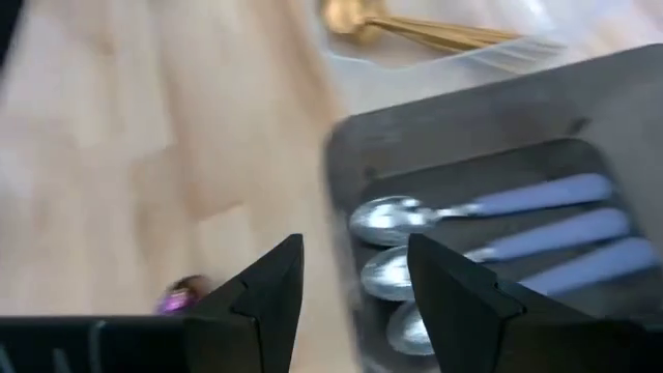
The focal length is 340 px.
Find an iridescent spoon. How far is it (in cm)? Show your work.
Location: (395, 217)
Opposite edges: (349, 226), (608, 196)
Apparent span = √((608 − 349)² + (226 − 196)²) = 261 px
Physical span ≈ 17.6 cm
Depth = focal length × physical span ÷ apparent span = 340 × 17.6 ÷ 261 = 22.9 cm
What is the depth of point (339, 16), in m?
0.27
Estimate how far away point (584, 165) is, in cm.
23.2
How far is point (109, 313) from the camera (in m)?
0.25
